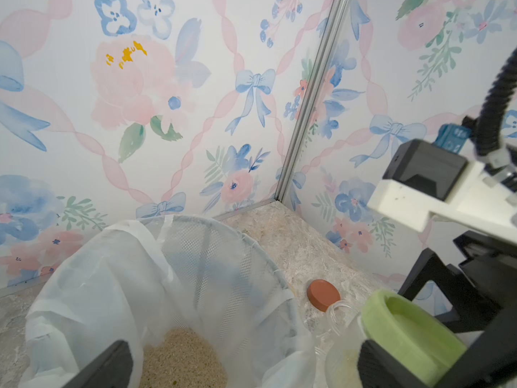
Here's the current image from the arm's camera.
> My fingers vs the green lid near 388,313: how far apart, left to right?
Right by 3.5 inches
> I want to know how far the green lid near 388,313 is from the camera.
5.9 inches
